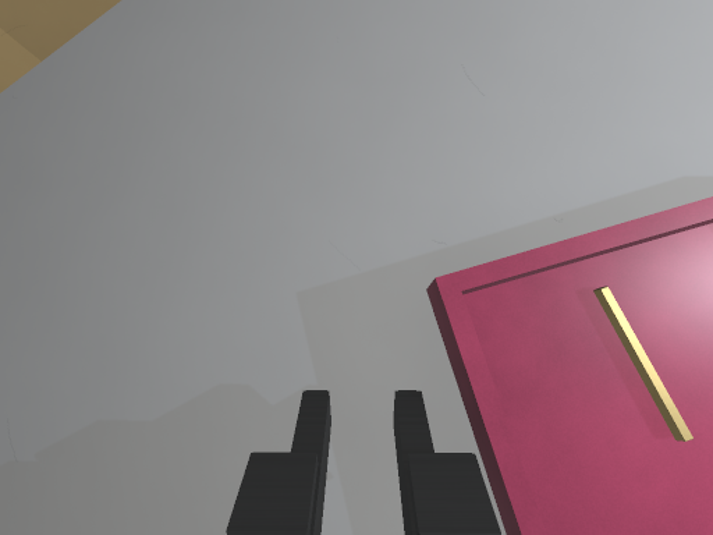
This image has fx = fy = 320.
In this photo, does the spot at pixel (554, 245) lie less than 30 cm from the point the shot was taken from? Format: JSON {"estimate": true}
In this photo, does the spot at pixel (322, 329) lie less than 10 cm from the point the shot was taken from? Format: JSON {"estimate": false}
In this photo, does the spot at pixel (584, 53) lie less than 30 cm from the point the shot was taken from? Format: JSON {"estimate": true}
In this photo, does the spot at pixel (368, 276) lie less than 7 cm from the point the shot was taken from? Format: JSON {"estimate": false}
